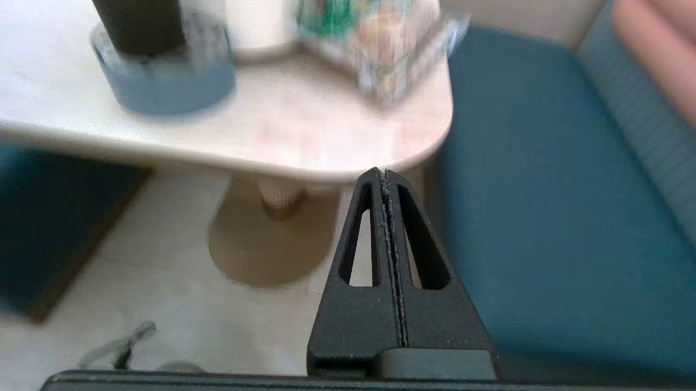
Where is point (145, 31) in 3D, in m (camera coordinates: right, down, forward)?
(-0.172, -0.139, 0.294)

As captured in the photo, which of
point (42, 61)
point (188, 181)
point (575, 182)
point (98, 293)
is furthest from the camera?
point (188, 181)

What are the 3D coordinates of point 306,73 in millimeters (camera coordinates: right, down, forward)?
(-49, -143, 413)

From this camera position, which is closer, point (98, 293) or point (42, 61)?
point (42, 61)

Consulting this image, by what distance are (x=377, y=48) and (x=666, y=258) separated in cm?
72.7

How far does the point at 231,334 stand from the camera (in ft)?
2.95

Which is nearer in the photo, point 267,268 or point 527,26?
point 267,268

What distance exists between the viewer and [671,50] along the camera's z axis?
34.87 inches

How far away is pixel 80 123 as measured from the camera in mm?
320

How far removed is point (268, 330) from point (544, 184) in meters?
0.76

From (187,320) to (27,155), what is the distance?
516mm

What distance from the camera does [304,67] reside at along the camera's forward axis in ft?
1.38

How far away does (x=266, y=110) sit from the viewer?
0.36 m

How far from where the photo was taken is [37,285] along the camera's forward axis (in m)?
0.80

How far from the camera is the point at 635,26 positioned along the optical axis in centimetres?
100.3

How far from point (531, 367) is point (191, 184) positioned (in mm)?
1102

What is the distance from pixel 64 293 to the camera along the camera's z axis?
916 millimetres
